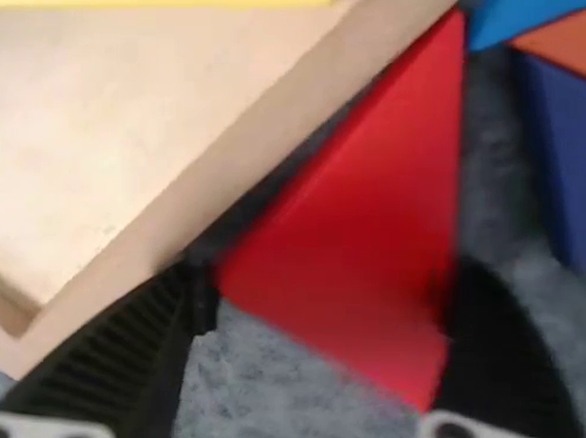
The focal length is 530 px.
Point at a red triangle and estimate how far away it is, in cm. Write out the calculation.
Position in the image: (366, 245)
Endpoints: (313, 348), (461, 90)
Apparent size = √((461 − 313)² + (348 − 90)²) = 297 px
Actual size ≈ 6.4 cm
Distance = focal length × actual size / apparent size = 530 × 6.4 / 297 = 11.4 cm
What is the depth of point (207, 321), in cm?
11.5
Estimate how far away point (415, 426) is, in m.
0.14
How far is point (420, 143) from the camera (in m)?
0.10
